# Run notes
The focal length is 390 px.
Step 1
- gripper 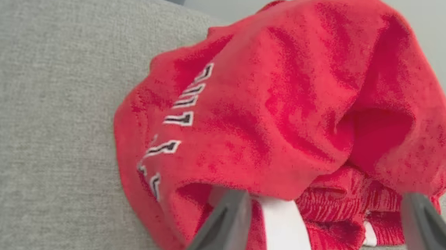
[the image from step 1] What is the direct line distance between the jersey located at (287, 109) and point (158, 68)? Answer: 8.2 cm
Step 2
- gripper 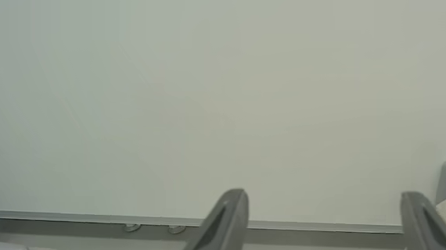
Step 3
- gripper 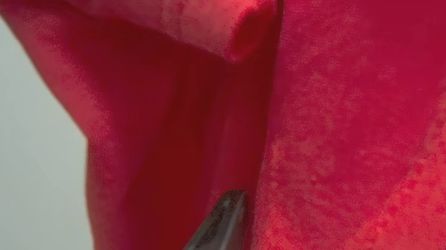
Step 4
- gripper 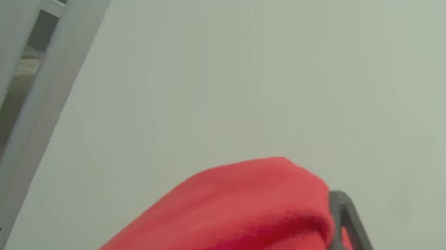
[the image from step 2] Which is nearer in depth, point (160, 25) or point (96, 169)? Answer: point (160, 25)
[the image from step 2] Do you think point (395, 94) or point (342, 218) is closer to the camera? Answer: point (395, 94)
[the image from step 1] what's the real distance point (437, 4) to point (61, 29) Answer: 57.6 cm
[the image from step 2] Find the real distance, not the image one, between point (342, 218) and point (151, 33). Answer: 47.4 cm
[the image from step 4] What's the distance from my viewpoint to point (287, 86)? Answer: 57.1 cm
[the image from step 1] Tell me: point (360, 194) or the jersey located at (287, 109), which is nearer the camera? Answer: the jersey located at (287, 109)
